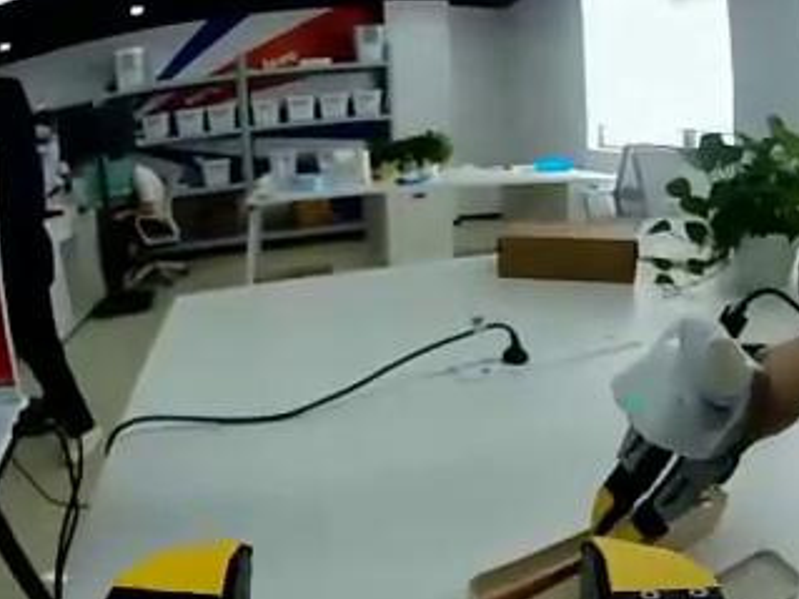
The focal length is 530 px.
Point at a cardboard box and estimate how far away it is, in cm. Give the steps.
Location: (534, 249)
Endpoints: (499, 251), (637, 251)
Apparent size = 637 - 499 = 138 px
Actual size ~ 29.5 cm
Distance from the camera = focal length * actual size / apparent size = 530 * 29.5 / 138 = 113.3 cm
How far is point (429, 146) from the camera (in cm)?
355.9
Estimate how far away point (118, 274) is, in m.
4.110
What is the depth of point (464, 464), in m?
0.511
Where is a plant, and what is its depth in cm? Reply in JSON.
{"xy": [772, 186], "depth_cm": 91.7}
